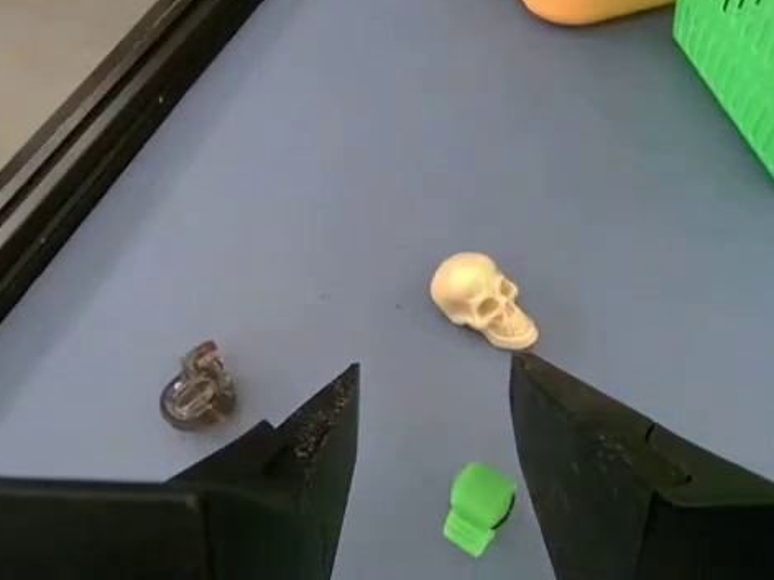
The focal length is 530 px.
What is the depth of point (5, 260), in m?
0.183
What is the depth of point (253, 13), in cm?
25.7
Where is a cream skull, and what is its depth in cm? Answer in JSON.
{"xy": [474, 291], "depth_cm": 15.3}
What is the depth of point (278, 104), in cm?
22.3
